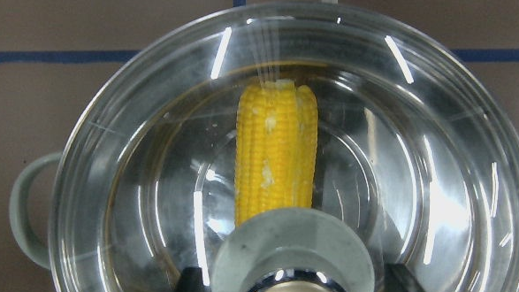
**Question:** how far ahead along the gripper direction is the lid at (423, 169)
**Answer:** 12.7 centimetres

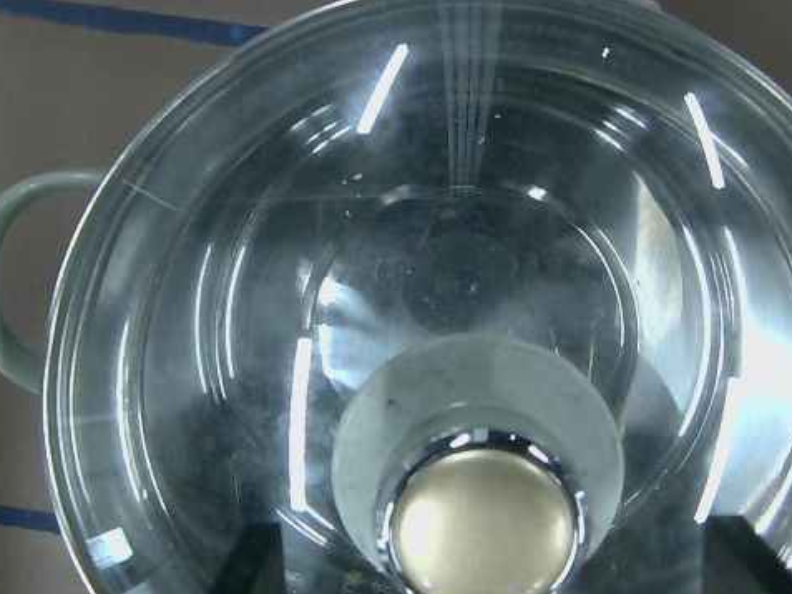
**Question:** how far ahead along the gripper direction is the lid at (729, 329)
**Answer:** 6.6 centimetres

